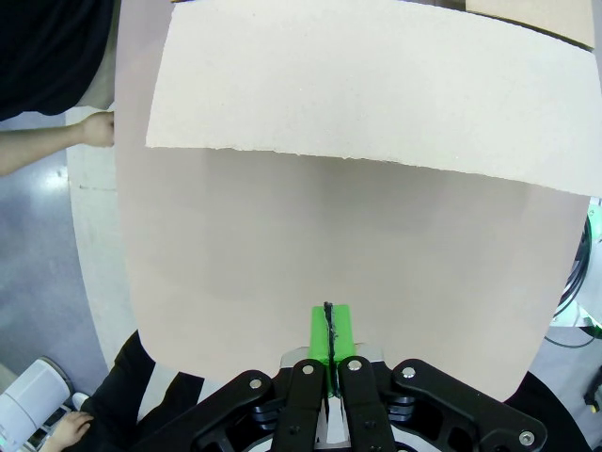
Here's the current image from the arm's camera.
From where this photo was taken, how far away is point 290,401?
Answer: 9cm
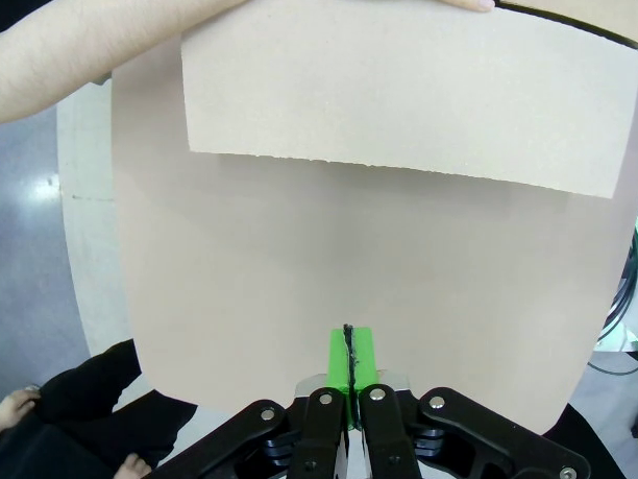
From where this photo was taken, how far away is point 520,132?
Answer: 22cm
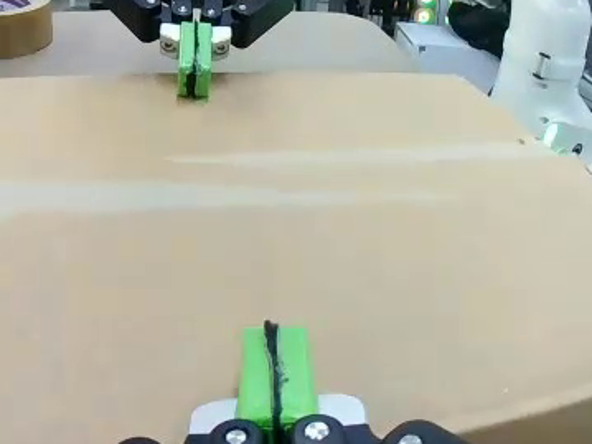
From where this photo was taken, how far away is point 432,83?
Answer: 36cm
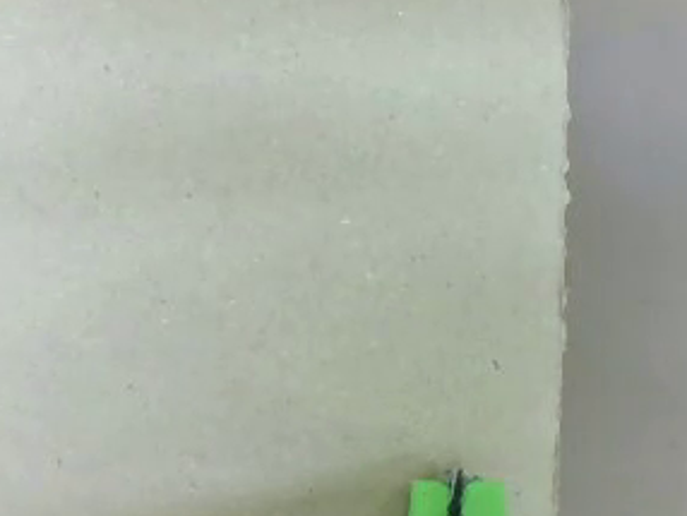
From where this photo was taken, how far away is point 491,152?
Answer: 12cm
